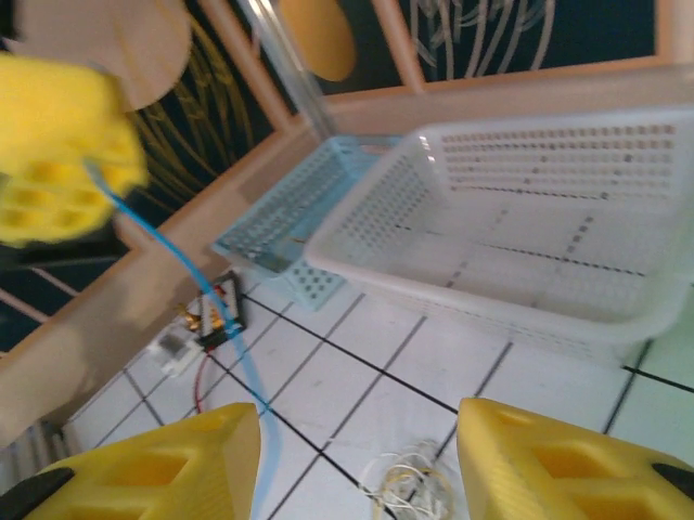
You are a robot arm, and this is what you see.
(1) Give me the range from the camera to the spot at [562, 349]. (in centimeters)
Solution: 34.6 cm
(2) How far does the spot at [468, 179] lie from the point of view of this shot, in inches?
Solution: 22.3 in
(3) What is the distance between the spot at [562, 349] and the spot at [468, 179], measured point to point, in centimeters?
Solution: 28.7 cm
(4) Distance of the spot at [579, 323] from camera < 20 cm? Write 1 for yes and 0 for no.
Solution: 0
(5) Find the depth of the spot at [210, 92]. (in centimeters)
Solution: 74.6 cm
